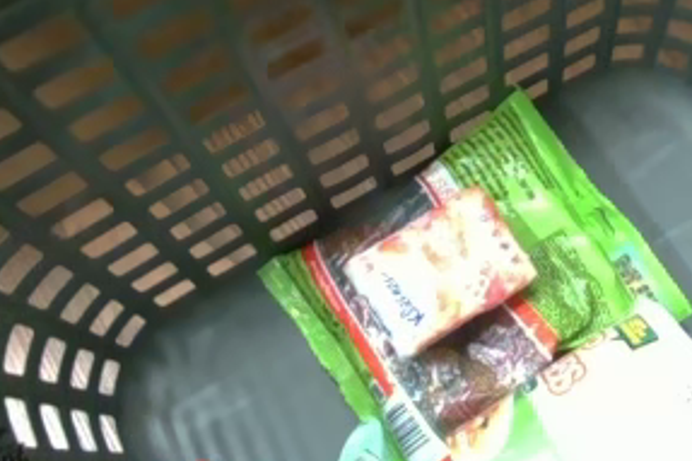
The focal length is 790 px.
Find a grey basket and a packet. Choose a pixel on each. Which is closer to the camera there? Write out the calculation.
Grey basket: pixel (75, 88), depth ≈ 26.2 cm
Packet: pixel (430, 389), depth ≈ 36.6 cm
Compare the depths: 26.2 < 36.6
Answer: grey basket
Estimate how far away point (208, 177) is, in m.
0.340
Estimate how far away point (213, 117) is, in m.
0.311
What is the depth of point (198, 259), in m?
0.385
